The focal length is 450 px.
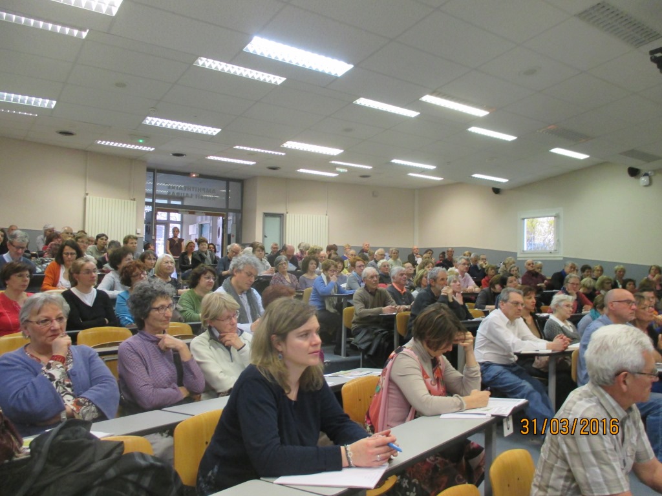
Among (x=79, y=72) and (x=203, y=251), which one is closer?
(x=79, y=72)

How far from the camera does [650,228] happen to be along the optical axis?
9211 mm

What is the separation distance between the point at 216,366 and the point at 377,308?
103 inches

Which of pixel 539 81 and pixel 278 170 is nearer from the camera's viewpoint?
pixel 539 81

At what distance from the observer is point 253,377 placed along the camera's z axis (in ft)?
4.91

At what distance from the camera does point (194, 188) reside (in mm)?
11953

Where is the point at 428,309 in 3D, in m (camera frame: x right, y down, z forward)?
(0.51, 0.32, 2.37)

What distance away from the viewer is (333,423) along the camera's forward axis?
1.66m

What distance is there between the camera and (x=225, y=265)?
7594mm

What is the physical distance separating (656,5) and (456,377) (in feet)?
12.1

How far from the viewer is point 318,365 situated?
1.65m

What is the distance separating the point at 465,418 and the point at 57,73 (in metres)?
5.89

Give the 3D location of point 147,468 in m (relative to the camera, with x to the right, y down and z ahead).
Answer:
(-0.45, 0.54, 1.11)

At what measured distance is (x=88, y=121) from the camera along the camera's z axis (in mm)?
7281

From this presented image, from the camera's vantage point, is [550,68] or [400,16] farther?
[550,68]

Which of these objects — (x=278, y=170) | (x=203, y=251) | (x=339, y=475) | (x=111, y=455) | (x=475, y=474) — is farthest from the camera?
(x=278, y=170)

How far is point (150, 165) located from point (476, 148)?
7491 mm

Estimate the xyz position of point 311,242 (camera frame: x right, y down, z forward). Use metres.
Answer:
(-0.55, -0.15, 12.56)

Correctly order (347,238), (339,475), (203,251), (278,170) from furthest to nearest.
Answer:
(347,238) → (278,170) → (203,251) → (339,475)

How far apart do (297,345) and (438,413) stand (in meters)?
0.86

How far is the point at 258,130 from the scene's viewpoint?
299 inches

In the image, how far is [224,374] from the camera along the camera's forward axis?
2.48 metres

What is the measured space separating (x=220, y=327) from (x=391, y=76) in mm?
3952
